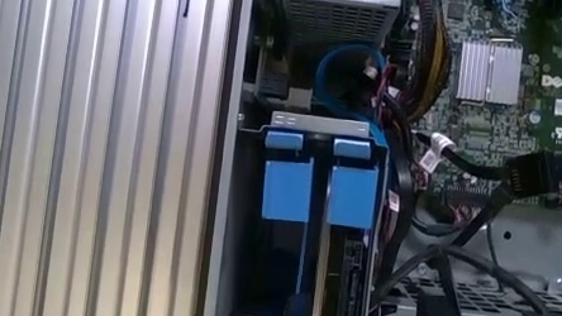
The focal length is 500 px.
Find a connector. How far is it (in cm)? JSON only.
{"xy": [528, 172], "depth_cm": 16.3}
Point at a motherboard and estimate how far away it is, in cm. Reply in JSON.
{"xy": [561, 39], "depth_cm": 36.1}
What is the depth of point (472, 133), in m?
0.360
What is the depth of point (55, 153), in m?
0.373
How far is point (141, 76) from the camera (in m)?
0.378
